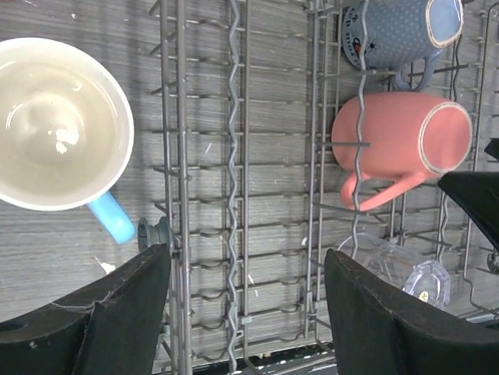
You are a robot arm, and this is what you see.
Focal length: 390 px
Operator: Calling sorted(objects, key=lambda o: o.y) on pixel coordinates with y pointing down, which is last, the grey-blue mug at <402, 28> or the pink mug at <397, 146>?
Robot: The pink mug
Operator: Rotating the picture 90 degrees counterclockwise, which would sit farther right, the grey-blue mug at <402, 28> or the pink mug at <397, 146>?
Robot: The pink mug
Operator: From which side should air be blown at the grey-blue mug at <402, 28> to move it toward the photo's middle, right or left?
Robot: Right
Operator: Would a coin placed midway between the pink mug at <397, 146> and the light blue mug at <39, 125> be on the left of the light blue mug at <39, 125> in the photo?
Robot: No
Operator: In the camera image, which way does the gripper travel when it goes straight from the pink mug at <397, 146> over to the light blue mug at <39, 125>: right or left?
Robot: Left
